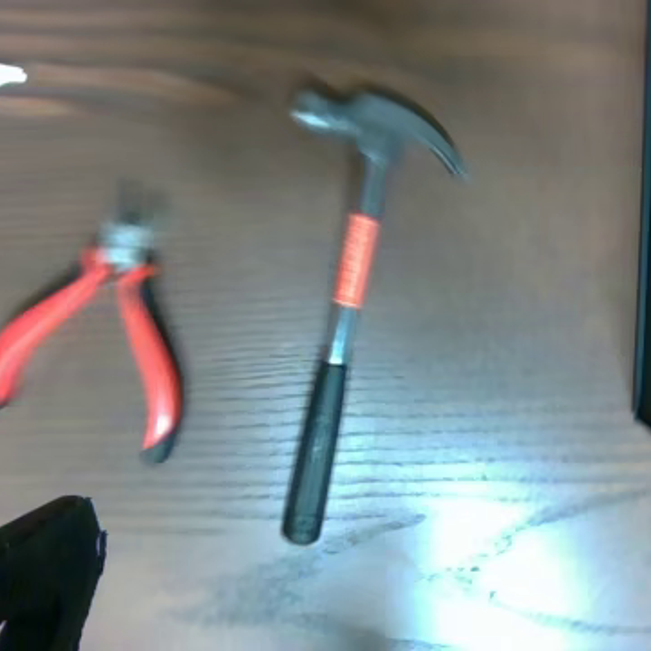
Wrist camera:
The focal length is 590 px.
Say the move that gets the fingers lined up with the hammer at column 371, row 118. Use mm. 6 millimeters to the left, 45 millimeters up
What's the approach-axis offset to the red-handled pliers at column 114, row 261 from the fingertips in mm? 143 millimeters
How far apart sideways are the gripper tips and the red-handled pliers at column 114, row 261, and in what direction in mm? 106 millimeters to the left
